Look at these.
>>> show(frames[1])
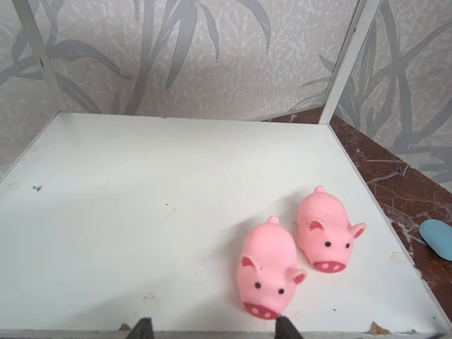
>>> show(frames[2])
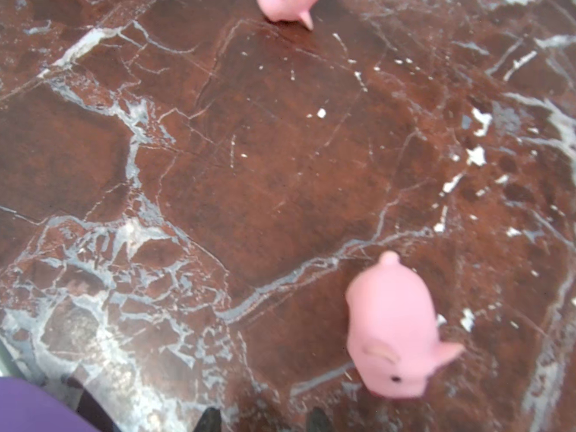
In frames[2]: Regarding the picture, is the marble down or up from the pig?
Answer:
up
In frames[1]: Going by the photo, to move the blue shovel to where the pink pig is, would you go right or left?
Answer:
left
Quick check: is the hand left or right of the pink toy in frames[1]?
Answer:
left
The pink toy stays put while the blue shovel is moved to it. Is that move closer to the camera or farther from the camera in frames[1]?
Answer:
closer
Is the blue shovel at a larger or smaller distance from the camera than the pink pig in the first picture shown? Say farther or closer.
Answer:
farther
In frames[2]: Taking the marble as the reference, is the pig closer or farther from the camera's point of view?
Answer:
closer
